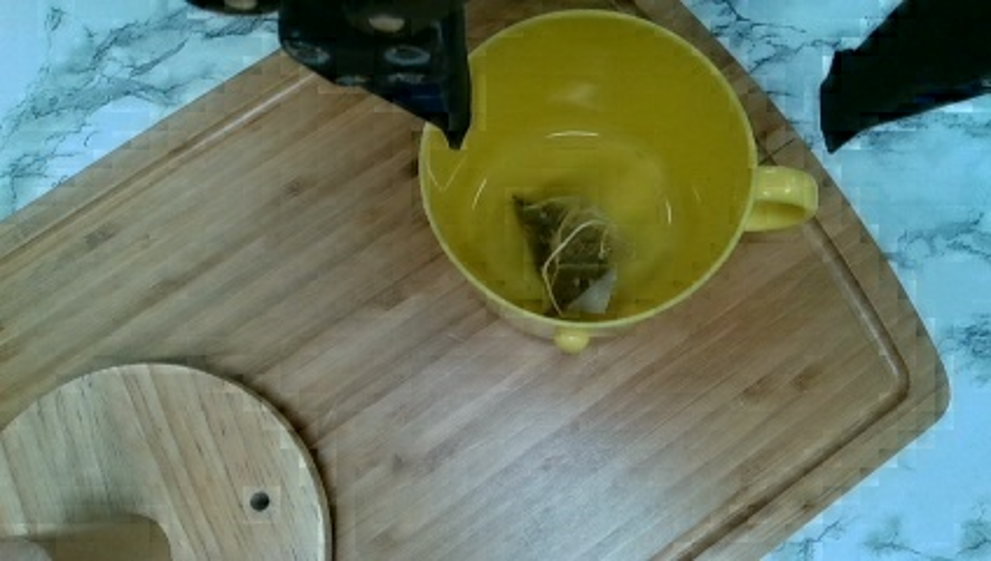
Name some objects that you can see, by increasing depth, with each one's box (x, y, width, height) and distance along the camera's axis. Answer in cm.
wooden cutting board: [0, 365, 330, 196]; 27.2 cm
yellow cup: [418, 9, 400, 344]; 28.8 cm
tea bag: [514, 196, 103, 122]; 29.4 cm
wooden cutting board: [0, 0, 949, 561]; 31.3 cm

